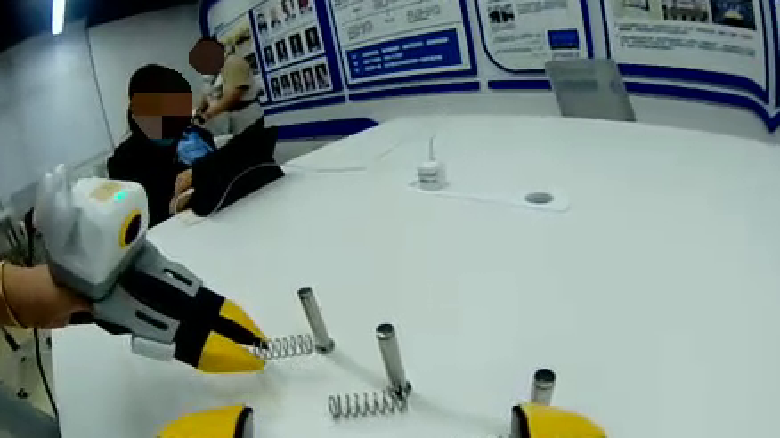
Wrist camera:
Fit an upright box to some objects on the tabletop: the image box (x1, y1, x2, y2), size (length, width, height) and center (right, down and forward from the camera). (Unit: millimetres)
metal cylindrical pin: [376, 322, 411, 395], [13, 6, 56], [4, 93, 224] mm

